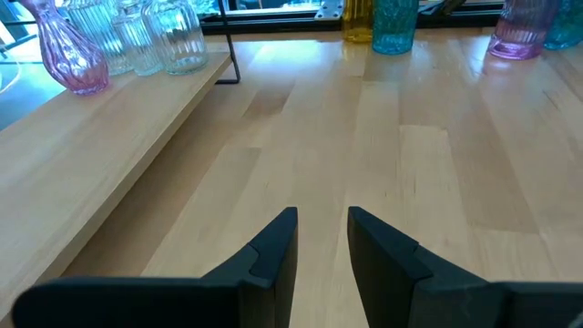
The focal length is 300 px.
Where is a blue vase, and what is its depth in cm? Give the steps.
Position in the image: (397, 40)
Opposite edges: (373, 27), (414, 27)
Span in pixels = 414 − 373 = 41 px
True span ≈ 6.0 cm
Depth = focal length × true span ÷ span in pixels = 300 × 6.0 ÷ 41 = 43.9 cm
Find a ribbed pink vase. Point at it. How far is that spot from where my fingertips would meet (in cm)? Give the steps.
Where the fingertips would meet: pixel (321, 218), depth ≈ 11.0 cm
Ribbed pink vase: pixel (74, 59), depth ≈ 32.8 cm
Ahead = object depth − fingertip depth = 32.8 − 11.0 = 21.8 cm
Right of the fingertips ≈ -25.7 cm
Down from the fingertips ≈ -14.0 cm
Total distance = √(ahead² + right² + down²) = √(21.8² + (-25.7)² + (-14.0)²) = 36.5 cm
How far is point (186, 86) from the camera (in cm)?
34.8
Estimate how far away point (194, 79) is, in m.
0.36
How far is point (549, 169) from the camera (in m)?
0.25
